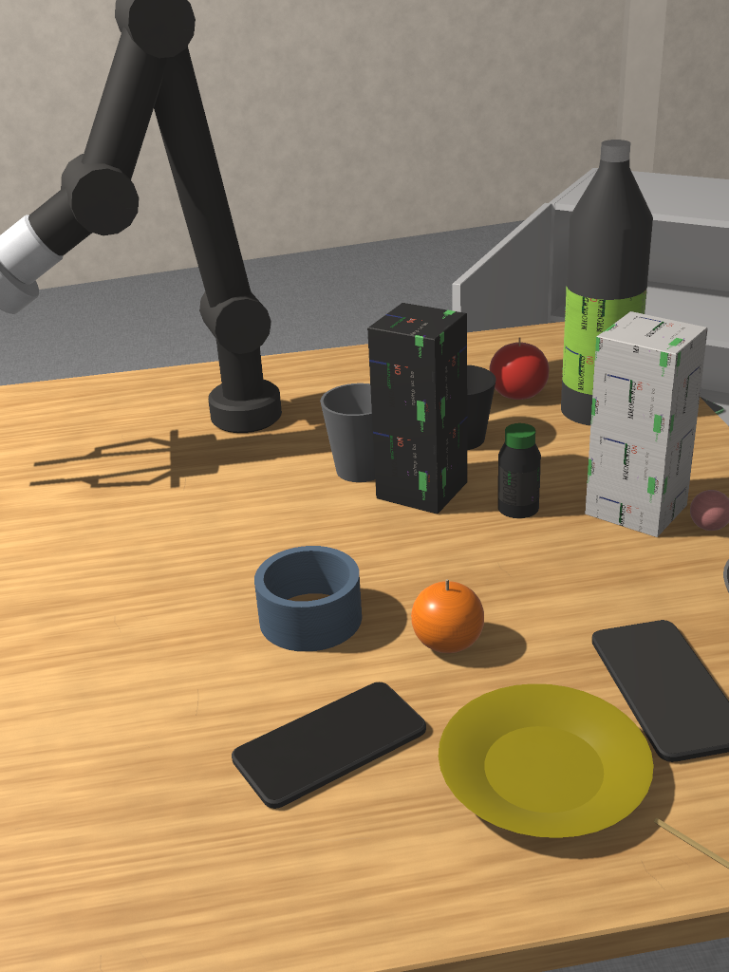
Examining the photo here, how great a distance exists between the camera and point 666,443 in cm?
102.4

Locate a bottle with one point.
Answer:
(603, 270)

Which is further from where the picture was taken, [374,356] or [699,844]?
[374,356]

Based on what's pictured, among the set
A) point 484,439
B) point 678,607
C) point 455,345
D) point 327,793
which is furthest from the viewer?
point 484,439

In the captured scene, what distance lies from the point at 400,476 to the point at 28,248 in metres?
0.433

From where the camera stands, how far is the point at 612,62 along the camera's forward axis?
179.85 inches

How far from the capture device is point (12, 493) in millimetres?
1214

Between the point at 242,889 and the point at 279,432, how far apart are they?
2.142 feet

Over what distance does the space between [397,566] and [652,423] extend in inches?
10.74

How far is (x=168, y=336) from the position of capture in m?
3.887

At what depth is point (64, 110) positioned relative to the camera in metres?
4.067

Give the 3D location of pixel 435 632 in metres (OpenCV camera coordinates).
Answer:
(0.058, 0.121, 0.915)

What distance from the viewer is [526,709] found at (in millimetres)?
866

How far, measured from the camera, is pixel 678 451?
41.56 inches

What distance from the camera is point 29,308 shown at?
4.182m

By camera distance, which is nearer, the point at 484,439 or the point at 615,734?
the point at 615,734

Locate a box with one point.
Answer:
[419,405]

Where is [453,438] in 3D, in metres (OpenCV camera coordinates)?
(0.090, -0.049, 1.124)

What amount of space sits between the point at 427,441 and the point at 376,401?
6.6cm
